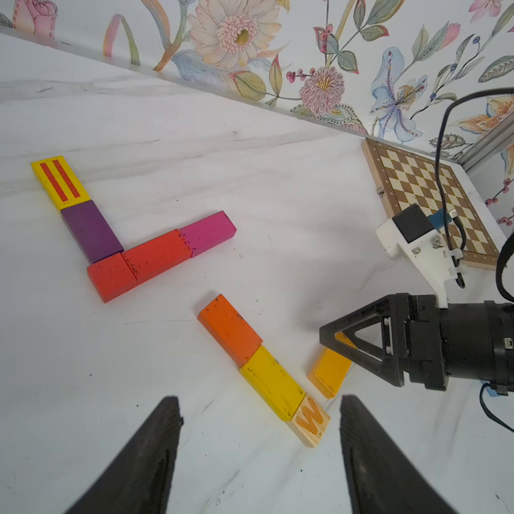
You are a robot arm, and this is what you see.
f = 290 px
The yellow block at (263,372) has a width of 31 mm.
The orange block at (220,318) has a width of 30 mm.
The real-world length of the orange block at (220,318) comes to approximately 59 mm.
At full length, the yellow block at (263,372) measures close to 58 mm.
